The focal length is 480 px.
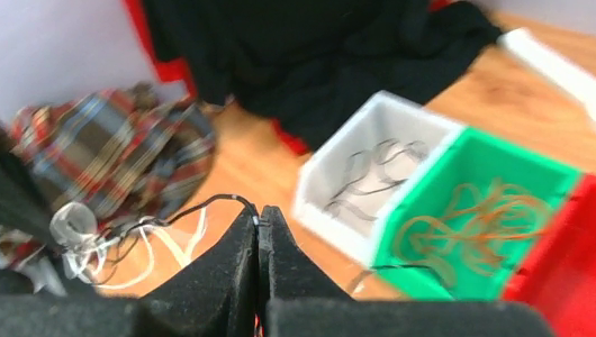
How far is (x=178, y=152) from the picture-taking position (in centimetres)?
68.4

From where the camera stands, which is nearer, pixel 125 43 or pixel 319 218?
pixel 319 218

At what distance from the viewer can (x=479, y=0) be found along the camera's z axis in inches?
30.05

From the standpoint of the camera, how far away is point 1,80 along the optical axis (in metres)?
0.675

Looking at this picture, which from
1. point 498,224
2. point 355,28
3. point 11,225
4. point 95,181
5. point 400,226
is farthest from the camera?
point 355,28

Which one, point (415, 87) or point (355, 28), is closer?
point (415, 87)

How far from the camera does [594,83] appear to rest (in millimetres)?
589

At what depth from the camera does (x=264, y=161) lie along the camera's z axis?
27.04 inches

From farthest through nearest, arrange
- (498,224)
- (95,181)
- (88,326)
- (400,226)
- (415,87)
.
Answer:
(415,87) → (95,181) → (498,224) → (400,226) → (88,326)

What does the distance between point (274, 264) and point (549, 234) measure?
1.298 feet

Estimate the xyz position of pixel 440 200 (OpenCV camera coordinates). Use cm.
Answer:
(15.3, 3.4, 52.8)

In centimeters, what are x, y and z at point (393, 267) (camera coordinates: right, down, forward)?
(9.4, 9.8, 48.4)

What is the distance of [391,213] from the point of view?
1.574ft

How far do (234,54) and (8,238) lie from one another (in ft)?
1.350

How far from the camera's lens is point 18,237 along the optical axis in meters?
0.668

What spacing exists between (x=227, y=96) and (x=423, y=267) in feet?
1.038

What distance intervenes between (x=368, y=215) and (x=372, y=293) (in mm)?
98

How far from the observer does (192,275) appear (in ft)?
0.293

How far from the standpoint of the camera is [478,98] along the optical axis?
650 mm

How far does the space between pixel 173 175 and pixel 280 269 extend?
23.59 inches

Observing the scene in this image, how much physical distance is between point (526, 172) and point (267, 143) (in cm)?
35.3

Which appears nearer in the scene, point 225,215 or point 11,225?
point 11,225

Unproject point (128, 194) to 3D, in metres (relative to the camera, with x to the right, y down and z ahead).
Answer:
(-0.232, 0.036, 0.655)
